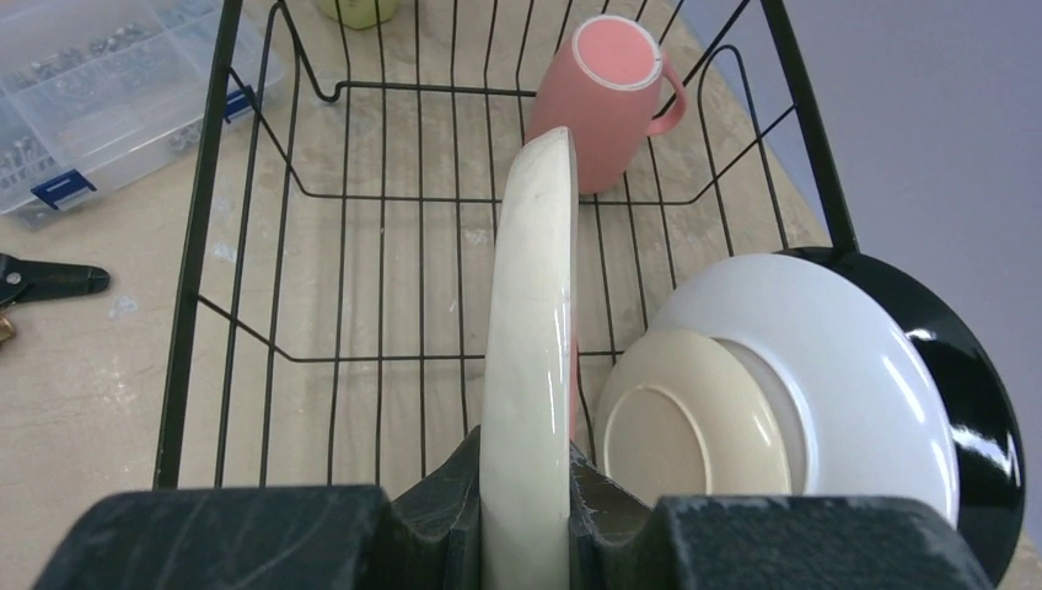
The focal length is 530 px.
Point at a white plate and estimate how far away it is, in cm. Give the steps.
Pixel: (826, 353)
Endpoints: (716, 264), (954, 523)
Span in pixels = √((954 − 716)² + (523 − 264)²) = 352 px
True span ≈ 15.4 cm
Distance from the camera = focal length × true span ÷ span in pixels = 530 × 15.4 ÷ 352 = 23.2 cm
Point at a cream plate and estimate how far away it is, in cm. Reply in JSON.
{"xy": [685, 427], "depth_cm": 26.4}
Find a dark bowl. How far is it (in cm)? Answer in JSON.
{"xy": [986, 433], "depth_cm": 20.3}
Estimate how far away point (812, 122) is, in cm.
29.8
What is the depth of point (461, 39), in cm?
46.4
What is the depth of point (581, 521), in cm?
7.7
